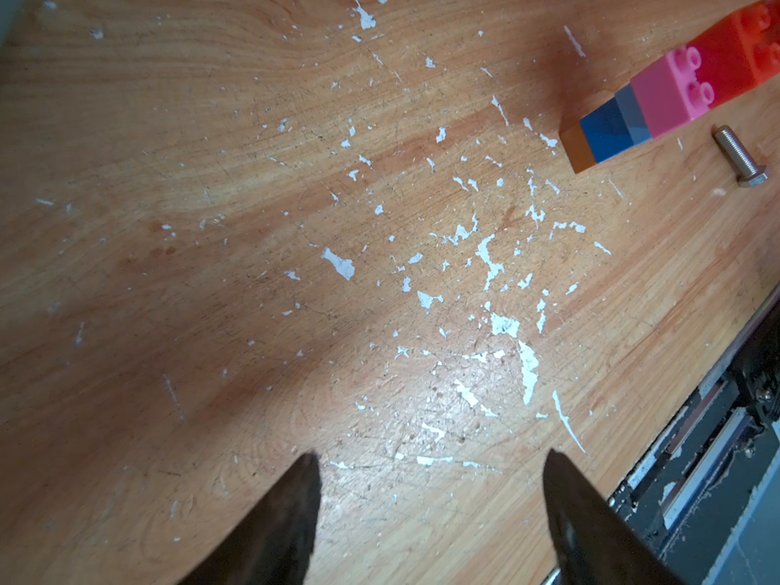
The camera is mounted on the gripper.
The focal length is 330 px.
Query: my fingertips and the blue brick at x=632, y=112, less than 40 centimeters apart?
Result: Yes.
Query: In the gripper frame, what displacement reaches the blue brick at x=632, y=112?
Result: The gripper should go 11.5 centimeters to the right, 8.5 centimeters up and 14.2 centimeters forward.
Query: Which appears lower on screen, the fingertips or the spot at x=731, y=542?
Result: The spot at x=731, y=542 is lower in the frame.
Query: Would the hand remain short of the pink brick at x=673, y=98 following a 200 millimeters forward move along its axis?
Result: No.
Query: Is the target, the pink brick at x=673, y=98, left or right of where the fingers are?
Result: Right, I think.
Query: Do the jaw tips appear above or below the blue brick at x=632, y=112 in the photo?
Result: The jaw tips appear below the blue brick at x=632, y=112 in the photo.
